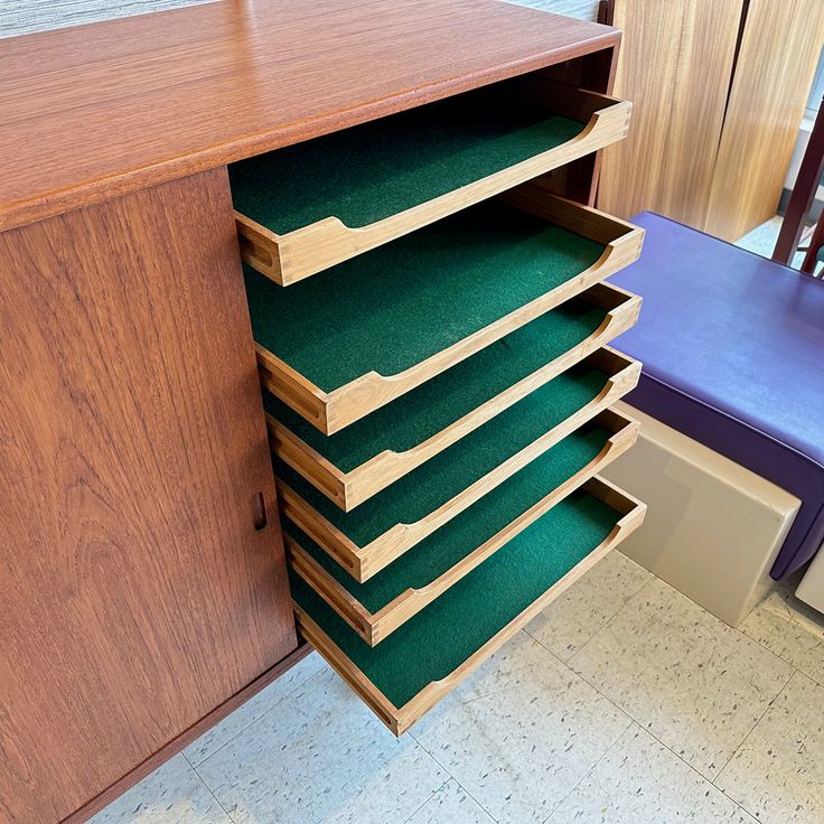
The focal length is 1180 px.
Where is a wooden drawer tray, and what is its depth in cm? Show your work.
Location: (411, 169)
Edges: (240, 230), (623, 102)
Apparent size = sqrt((623 - 240)**2 + (230 - 102)**2) = 404 px
True size ~ 47.0 cm
Depth = focal length * true size / apparent size = 1180 * 47.0 / 404 = 137.3 cm
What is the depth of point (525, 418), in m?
1.597
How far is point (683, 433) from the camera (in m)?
1.934
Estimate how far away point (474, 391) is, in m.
1.474
